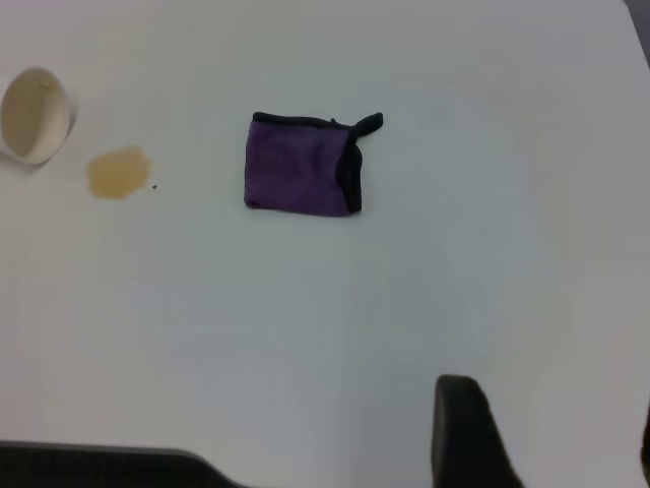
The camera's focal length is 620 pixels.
Check whether the distance from the camera to the point at (x=475, y=67) is below 170 cm.
=> yes
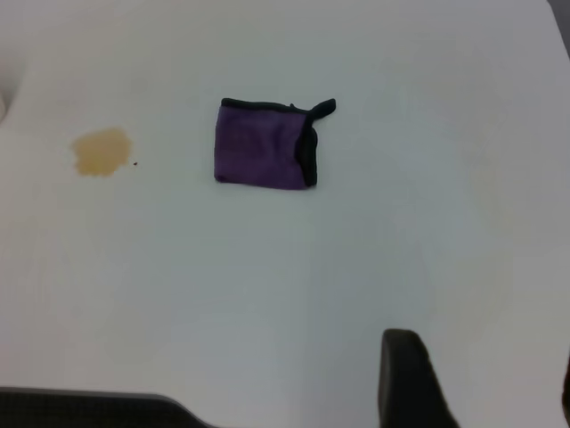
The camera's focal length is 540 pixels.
Check whether the distance from the camera to the point at (x=374, y=402) is below 100 cm.
=> yes
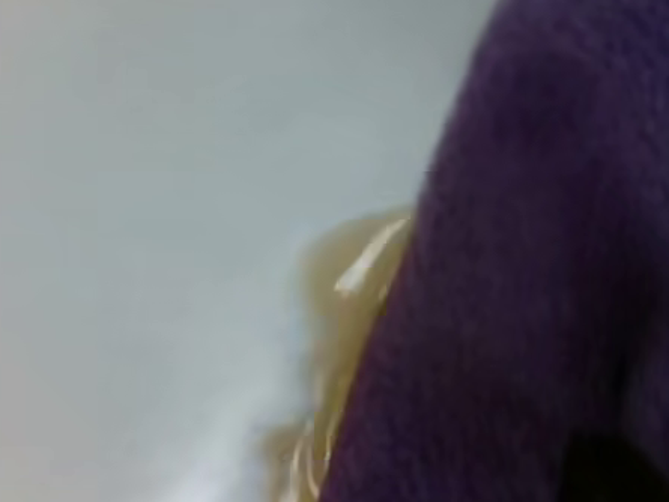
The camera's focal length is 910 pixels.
Check whether the distance from the camera to the point at (x=421, y=140) is below 7 cm.
=> no
